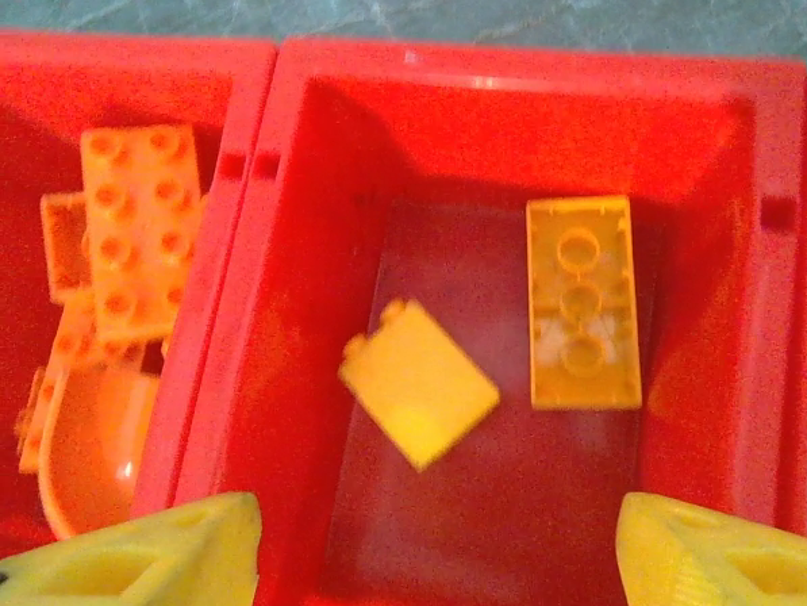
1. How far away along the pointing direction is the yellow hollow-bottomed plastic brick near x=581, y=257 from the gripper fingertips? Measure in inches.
3.4 inches.
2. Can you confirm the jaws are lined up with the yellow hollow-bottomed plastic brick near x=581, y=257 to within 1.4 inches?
No.
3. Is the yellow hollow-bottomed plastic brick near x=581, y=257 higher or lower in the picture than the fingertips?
Higher.
